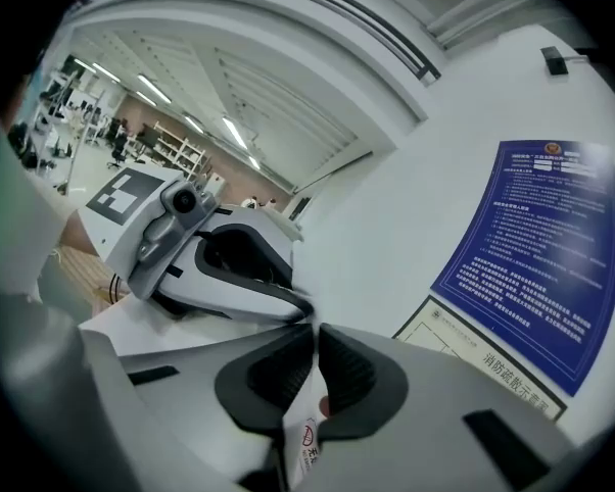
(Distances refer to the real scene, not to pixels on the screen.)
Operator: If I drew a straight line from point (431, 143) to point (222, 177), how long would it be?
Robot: It comes to 7149 millimetres.
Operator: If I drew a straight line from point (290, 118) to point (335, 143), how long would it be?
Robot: It comes to 682 millimetres.
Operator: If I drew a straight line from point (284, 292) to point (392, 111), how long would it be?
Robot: It comes to 1139 millimetres.
